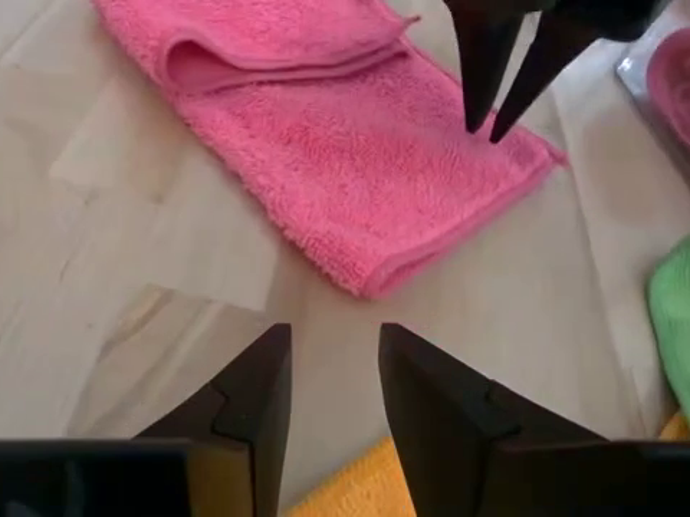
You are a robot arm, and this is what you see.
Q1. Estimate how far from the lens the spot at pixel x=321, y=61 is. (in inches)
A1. 9.0 inches.

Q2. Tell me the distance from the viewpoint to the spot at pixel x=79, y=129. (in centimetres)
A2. 18.2 centimetres.

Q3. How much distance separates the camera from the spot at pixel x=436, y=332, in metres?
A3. 0.177 metres.

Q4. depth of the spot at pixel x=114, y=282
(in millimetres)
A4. 151 millimetres.

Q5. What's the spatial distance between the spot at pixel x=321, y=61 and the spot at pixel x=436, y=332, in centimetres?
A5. 14.1 centimetres.

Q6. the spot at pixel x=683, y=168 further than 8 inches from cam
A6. Yep.

